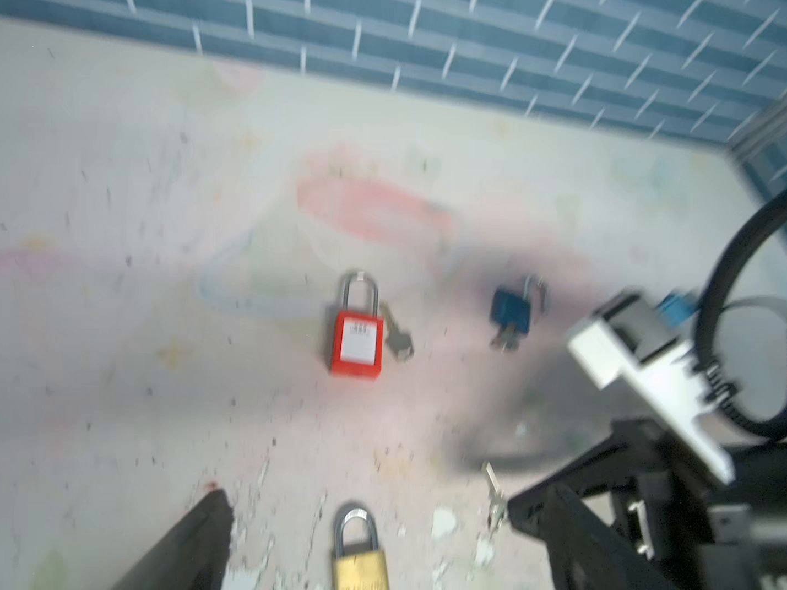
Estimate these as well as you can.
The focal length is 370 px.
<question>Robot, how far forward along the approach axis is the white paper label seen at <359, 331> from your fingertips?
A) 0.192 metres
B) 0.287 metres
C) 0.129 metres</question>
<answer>A) 0.192 metres</answer>
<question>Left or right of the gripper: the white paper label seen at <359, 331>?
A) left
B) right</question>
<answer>A) left</answer>
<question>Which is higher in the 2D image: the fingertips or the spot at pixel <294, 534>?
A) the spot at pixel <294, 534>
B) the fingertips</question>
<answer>B) the fingertips</answer>
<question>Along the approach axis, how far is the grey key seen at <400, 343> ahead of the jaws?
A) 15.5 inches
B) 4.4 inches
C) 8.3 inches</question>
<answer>C) 8.3 inches</answer>
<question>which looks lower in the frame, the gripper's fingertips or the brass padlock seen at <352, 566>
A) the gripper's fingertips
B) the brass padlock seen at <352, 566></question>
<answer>B) the brass padlock seen at <352, 566></answer>
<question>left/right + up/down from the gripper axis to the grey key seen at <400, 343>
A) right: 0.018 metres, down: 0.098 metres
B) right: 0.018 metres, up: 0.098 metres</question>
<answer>A) right: 0.018 metres, down: 0.098 metres</answer>
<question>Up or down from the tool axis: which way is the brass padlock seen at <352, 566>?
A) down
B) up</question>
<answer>A) down</answer>
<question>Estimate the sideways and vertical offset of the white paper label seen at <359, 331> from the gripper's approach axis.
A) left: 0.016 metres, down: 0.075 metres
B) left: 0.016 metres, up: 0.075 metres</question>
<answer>A) left: 0.016 metres, down: 0.075 metres</answer>
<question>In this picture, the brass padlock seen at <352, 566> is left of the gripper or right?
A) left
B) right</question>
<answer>A) left</answer>
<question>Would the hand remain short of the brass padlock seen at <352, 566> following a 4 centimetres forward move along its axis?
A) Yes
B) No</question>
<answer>A) Yes</answer>
